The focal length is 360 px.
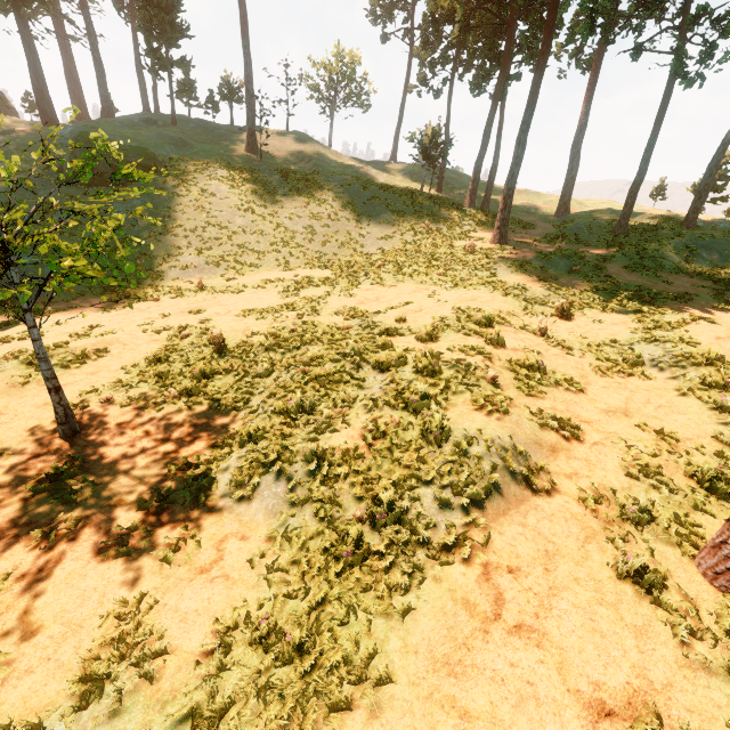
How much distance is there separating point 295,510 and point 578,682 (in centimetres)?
456

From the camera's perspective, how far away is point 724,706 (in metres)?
3.91

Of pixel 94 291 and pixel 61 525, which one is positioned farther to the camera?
pixel 94 291

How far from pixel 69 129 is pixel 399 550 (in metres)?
43.8

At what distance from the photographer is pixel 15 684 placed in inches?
176

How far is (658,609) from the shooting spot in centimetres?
477

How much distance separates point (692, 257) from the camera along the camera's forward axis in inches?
832

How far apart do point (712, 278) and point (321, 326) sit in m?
20.4

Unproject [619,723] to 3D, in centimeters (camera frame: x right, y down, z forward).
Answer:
(264, 372, 378)

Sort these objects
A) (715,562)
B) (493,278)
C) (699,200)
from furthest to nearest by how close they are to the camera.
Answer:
(699,200), (493,278), (715,562)

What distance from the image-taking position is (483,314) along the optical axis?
44.2 ft

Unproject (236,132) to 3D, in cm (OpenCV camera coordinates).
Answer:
(-1480, -2677, 4209)

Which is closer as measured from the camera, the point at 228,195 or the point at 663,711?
the point at 663,711

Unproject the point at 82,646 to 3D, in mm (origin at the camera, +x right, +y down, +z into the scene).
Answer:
(-3731, 3716, 4824)

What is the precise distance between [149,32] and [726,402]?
5162 cm

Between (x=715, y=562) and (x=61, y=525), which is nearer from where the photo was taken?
(x=715, y=562)

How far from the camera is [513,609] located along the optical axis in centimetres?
480

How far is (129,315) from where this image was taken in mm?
16547

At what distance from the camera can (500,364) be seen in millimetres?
10258

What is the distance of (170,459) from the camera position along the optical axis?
8.48m

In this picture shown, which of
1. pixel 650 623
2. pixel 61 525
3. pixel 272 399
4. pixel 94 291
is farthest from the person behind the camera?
pixel 94 291

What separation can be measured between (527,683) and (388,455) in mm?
3852

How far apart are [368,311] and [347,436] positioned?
8.42 metres
